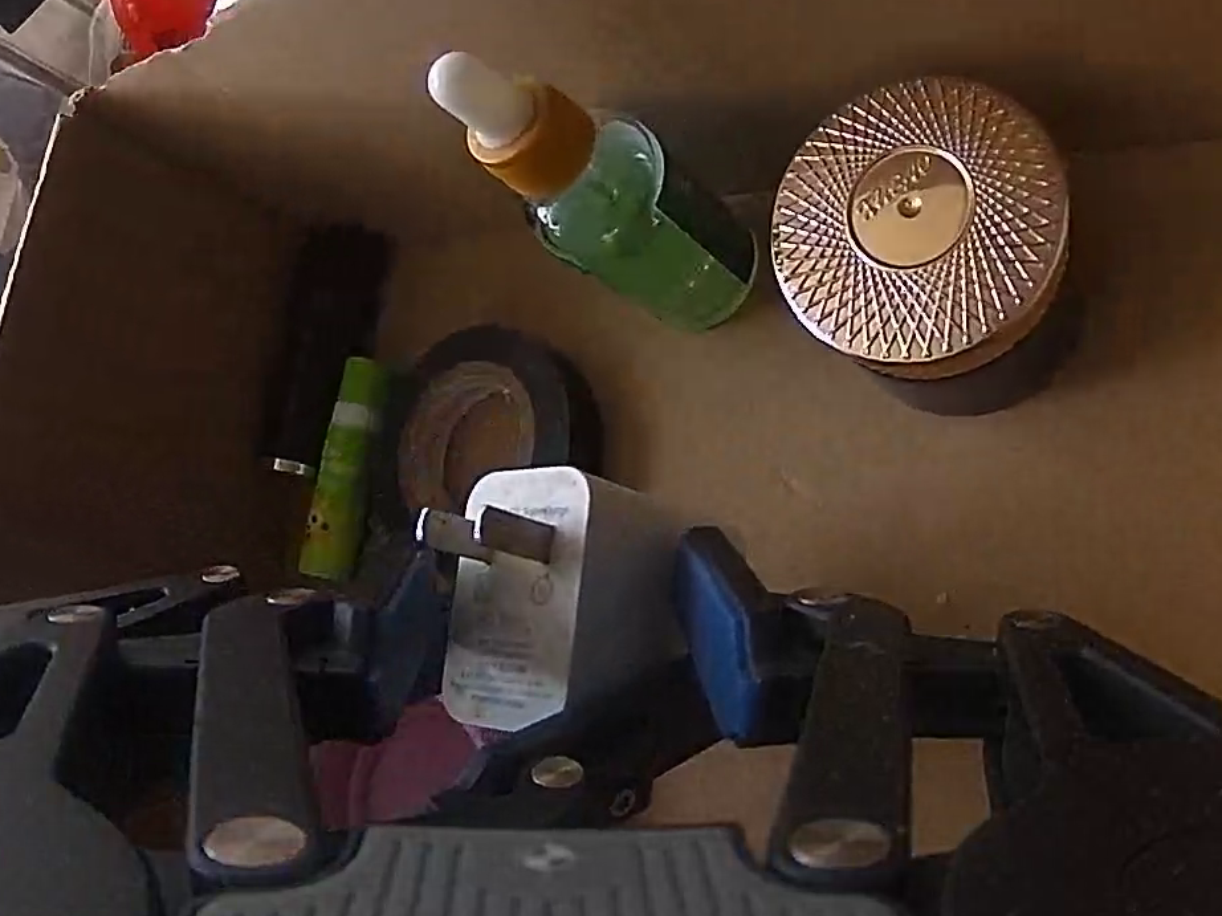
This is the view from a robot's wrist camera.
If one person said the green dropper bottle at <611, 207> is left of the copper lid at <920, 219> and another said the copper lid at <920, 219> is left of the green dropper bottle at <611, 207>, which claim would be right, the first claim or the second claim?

the first claim

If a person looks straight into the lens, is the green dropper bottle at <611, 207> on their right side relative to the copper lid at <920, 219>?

yes

